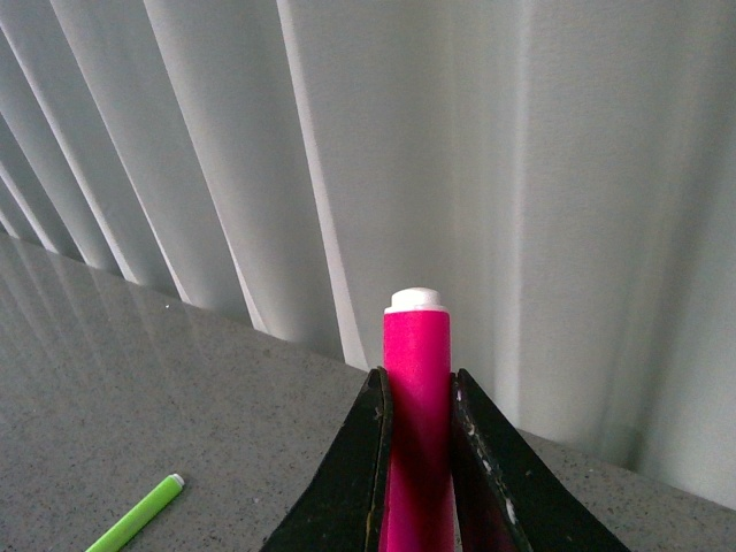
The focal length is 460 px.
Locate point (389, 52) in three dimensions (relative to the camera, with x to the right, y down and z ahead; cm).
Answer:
(1.5, -15.9, 31.6)

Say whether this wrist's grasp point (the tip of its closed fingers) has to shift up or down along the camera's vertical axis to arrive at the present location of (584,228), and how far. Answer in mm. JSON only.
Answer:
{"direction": "up", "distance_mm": 55}

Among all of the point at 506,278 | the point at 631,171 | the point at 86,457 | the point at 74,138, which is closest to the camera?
the point at 631,171

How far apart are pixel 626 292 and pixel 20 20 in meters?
0.66

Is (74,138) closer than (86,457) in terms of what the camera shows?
No

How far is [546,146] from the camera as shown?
24.8 cm

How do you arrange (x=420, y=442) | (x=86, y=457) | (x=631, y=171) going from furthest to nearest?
(x=86, y=457) → (x=631, y=171) → (x=420, y=442)

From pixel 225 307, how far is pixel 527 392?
16.16 inches

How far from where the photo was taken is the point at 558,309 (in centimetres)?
30.6

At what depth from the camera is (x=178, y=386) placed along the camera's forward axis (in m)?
0.50

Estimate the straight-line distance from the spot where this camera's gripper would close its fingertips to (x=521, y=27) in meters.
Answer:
0.20

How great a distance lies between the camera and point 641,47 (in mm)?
225

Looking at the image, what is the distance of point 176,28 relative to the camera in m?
0.37

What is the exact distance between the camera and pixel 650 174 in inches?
10.34

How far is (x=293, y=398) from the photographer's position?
456 millimetres

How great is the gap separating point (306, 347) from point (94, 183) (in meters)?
0.37

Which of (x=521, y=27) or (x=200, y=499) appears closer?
(x=521, y=27)

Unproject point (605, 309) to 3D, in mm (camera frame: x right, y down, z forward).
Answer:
(161, 19, 308)

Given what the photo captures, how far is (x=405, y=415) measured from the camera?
92 mm

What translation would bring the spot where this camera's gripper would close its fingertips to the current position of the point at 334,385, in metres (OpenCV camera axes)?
(-0.042, 0.083, 0.363)

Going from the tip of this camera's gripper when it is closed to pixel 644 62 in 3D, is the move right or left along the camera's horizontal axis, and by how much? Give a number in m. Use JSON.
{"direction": "right", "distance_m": 0.132}

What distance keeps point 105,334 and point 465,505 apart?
65.5cm

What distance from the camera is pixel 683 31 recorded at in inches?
8.83

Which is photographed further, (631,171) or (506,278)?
(506,278)

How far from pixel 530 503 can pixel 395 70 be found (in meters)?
0.32

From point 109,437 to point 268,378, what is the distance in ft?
0.53

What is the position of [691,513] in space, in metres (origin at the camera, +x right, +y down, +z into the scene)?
(0.215, 0.154, 0.302)
